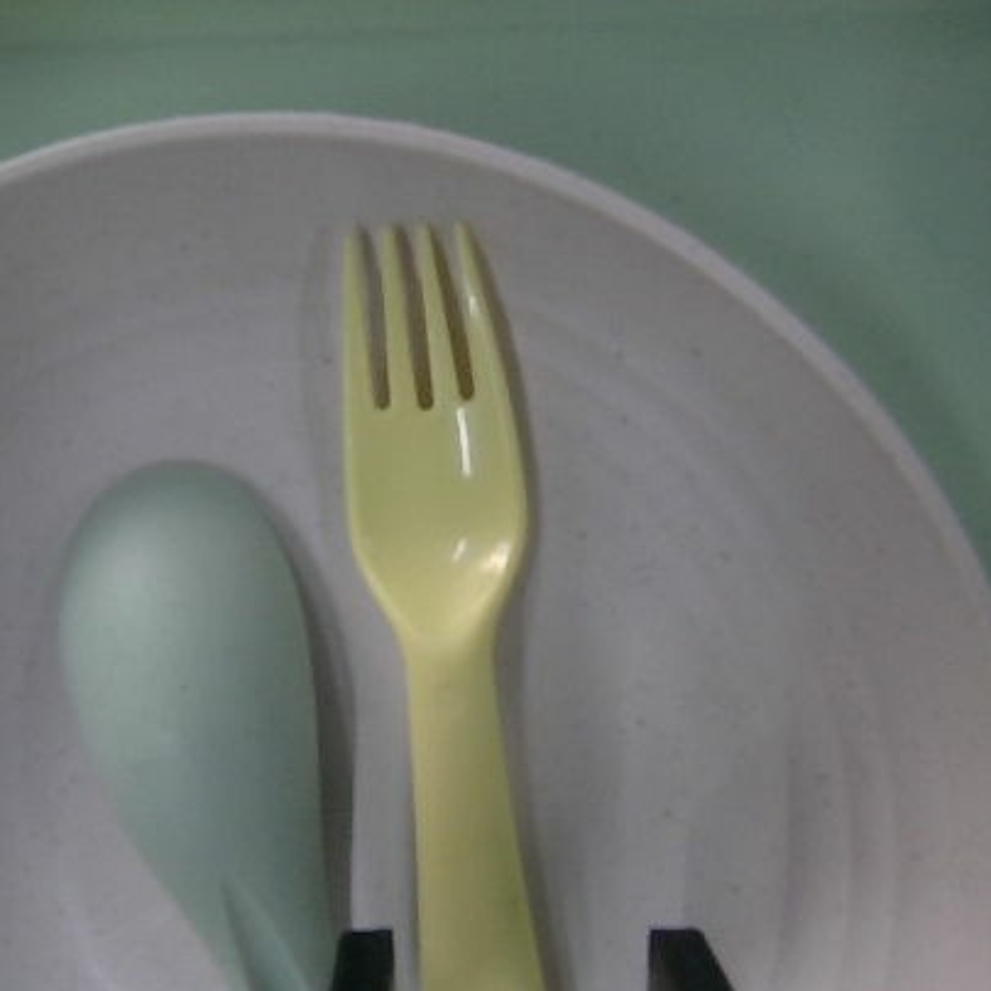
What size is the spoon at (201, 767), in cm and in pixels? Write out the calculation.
Physical span ≈ 7.5 cm
Opposite edges: (158, 466), (232, 984)
Apparent span = sqrt((232 - 158)^2 + (984 - 466)^2) = 523 px
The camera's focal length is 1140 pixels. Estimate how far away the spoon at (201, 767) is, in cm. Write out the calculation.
Distance from the camera = focal length * physical span / apparent span = 1140 * 7.5 / 523 = 16.3 cm
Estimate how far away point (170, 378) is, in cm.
16.1
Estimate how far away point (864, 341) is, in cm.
16.3
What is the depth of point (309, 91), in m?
0.167
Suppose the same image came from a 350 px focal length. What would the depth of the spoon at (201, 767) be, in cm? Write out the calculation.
Distance from the camera = focal length * physical span / apparent span = 350 * 7.5 / 523 = 5.0 cm
